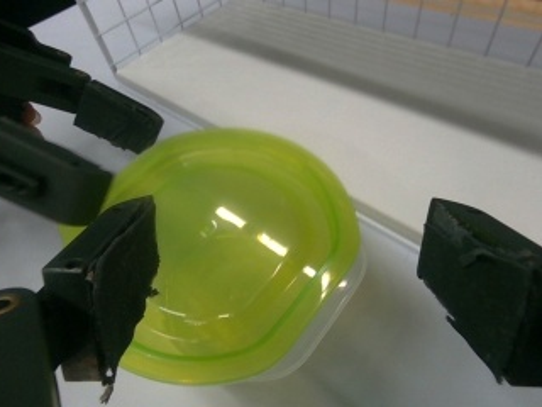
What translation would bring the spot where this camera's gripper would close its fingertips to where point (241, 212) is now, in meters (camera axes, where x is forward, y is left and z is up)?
(0.026, 0.014, 0.003)

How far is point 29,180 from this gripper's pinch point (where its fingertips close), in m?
0.09

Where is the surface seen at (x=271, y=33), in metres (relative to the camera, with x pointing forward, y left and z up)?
(0.312, 0.000, 0.145)

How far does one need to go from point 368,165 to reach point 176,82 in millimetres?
165

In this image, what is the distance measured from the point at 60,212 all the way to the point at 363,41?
0.25 metres

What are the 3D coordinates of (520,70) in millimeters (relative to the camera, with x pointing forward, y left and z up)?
(244, -160, 86)

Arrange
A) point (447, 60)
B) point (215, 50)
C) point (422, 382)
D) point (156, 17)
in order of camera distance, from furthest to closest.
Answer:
point (156, 17) → point (215, 50) → point (447, 60) → point (422, 382)

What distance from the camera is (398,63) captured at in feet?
0.86

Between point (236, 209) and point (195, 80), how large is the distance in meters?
0.18

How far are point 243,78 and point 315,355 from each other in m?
0.20

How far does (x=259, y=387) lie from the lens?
6.13 inches

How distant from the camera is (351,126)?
23.0 centimetres

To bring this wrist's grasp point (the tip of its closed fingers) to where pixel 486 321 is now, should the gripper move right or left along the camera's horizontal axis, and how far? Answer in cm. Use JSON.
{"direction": "right", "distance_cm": 4.1}

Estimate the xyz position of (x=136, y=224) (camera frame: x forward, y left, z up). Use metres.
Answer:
(0.082, 0.031, -0.005)

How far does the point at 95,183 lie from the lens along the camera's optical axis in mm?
126

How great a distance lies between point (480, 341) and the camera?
0.08m

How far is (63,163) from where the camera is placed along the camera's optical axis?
12.1 centimetres

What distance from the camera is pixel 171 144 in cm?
16.4

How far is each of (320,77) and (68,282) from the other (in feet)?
0.78

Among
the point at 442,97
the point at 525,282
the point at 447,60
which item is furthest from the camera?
the point at 447,60

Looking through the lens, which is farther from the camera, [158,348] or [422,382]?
[422,382]

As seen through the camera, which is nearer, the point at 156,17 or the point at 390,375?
the point at 390,375

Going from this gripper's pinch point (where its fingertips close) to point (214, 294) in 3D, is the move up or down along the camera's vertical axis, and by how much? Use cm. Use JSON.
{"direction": "down", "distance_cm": 2.0}

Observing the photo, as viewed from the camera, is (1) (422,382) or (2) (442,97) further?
(2) (442,97)

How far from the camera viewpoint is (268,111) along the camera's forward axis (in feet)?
0.82

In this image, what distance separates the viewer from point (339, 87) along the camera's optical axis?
10.03 inches

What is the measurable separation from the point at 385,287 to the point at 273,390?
70 millimetres
